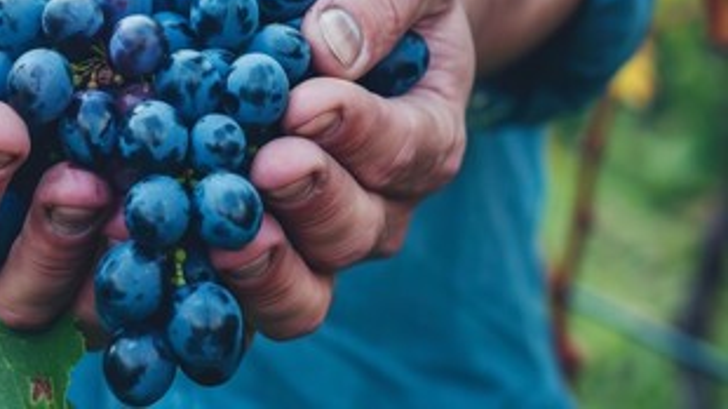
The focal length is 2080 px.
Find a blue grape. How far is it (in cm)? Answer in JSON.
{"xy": [205, 332], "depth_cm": 42.8}
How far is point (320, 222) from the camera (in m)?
0.451
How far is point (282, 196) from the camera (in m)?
0.439
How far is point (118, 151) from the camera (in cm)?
43.7
